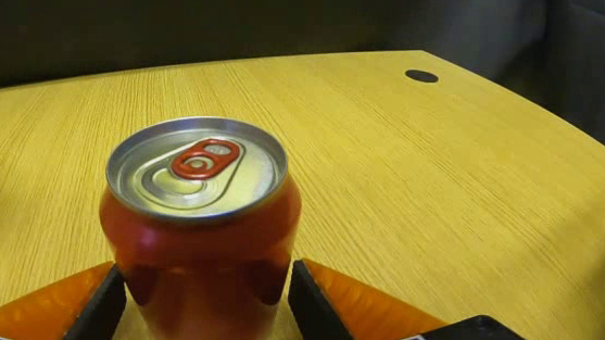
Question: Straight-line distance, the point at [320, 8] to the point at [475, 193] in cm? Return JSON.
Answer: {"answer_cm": 36.4}

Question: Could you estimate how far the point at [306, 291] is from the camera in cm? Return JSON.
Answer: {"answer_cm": 13.0}

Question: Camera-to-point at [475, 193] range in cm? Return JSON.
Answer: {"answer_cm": 27.3}

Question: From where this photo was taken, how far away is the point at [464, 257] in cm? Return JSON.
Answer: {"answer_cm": 21.3}

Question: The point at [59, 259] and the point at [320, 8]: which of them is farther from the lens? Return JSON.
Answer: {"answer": "point at [320, 8]"}

